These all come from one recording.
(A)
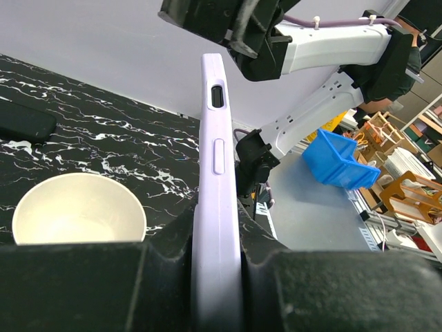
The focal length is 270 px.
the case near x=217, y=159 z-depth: 3.6 in
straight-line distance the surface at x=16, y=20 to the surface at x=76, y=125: 12.1 in
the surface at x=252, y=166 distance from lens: 21.5 in
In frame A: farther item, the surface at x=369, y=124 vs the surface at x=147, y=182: the surface at x=369, y=124
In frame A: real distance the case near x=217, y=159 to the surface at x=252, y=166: 18.0 in
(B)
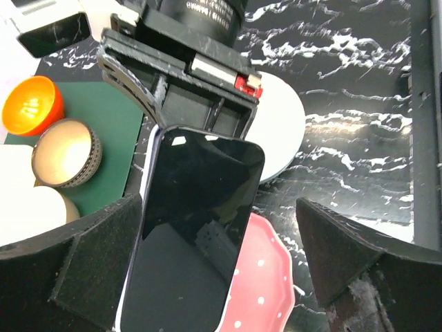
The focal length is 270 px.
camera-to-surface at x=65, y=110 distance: 20.2 in
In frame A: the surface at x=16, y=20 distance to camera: 23.8 in
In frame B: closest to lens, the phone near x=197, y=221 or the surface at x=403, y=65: the phone near x=197, y=221
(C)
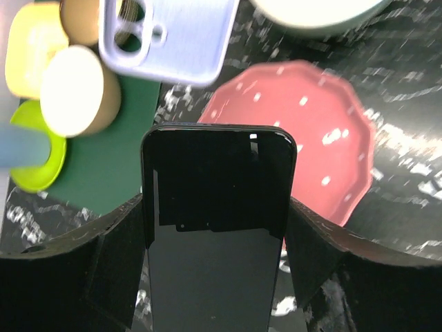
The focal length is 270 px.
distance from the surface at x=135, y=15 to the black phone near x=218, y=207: 12.9 in
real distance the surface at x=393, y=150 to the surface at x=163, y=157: 9.6 in
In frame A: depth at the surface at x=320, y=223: 28.3 in
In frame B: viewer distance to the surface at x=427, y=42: 15.2 in
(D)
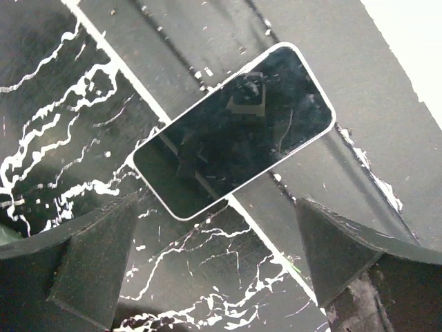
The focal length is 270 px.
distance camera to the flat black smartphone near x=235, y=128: 7.8 in
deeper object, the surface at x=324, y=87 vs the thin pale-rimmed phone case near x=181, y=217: the thin pale-rimmed phone case near x=181, y=217
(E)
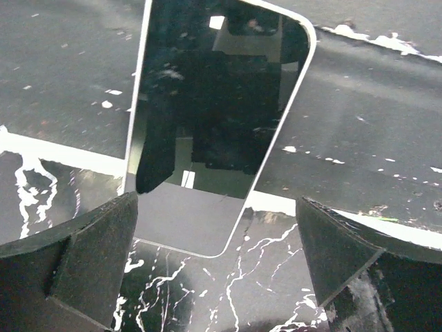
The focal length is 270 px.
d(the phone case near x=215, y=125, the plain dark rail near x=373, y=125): 3.2 in
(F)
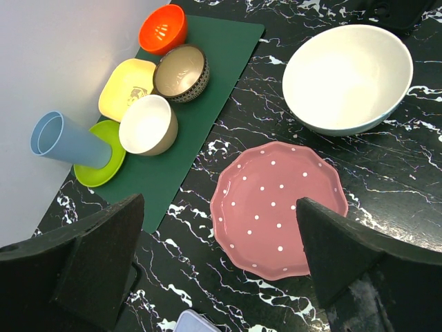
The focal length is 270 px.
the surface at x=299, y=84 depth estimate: 15.4 in
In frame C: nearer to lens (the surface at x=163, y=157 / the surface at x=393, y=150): the surface at x=163, y=157
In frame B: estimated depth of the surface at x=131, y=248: 5.3 in
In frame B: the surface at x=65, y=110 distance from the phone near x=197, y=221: 18.5 in
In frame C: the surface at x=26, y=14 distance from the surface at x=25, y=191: 11.7 in
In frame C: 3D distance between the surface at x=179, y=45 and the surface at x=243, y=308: 6.3 in
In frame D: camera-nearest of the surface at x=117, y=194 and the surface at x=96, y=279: the surface at x=96, y=279
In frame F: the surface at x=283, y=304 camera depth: 14.3 in
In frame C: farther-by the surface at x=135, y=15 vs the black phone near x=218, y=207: 8.6 in
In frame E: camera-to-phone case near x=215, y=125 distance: 5.4 in
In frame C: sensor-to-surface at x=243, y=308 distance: 5.9 in
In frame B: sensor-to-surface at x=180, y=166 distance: 6.3 in
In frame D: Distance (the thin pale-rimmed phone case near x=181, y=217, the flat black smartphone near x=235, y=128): 3.5 in
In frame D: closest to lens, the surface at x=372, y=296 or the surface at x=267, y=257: the surface at x=372, y=296
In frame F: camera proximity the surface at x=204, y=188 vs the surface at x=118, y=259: the surface at x=118, y=259
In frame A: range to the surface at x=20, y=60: 24.0 in
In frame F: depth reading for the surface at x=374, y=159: 14.5 in
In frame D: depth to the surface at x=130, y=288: 9.8 in
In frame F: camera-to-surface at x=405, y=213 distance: 13.3 in
